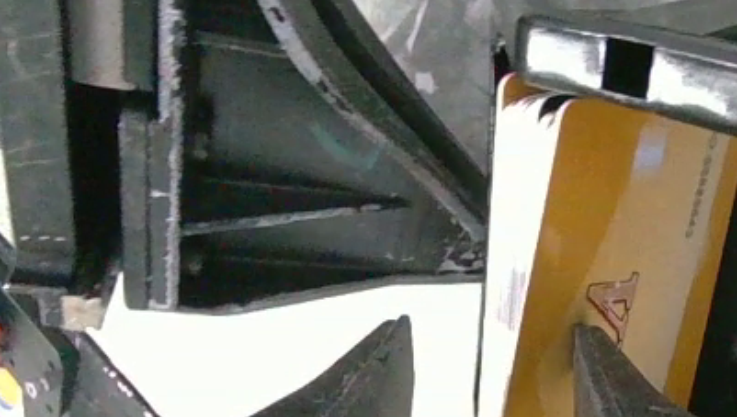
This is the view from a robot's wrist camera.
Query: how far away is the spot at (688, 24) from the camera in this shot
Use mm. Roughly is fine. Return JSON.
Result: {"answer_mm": 111}
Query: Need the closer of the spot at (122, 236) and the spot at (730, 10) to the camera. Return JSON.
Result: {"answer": "spot at (730, 10)"}
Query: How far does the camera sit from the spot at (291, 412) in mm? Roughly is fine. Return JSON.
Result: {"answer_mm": 100}
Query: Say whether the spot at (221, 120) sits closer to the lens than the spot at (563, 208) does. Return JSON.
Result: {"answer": false}
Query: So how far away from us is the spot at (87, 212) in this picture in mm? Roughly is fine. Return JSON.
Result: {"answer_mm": 157}
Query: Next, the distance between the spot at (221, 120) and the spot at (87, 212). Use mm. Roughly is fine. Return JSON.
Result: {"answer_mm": 30}
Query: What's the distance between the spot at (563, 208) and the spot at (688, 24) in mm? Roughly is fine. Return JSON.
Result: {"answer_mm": 39}
